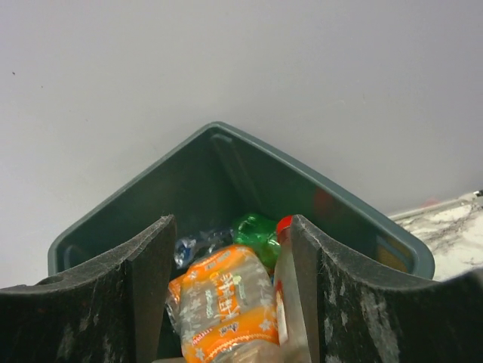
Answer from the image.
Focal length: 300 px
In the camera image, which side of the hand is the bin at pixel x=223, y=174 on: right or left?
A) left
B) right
A)
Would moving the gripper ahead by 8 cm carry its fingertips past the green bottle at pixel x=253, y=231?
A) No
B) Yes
A)
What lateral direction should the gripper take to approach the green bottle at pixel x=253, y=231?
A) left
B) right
B)
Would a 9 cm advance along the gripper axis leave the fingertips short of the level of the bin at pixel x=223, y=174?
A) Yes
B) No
A)
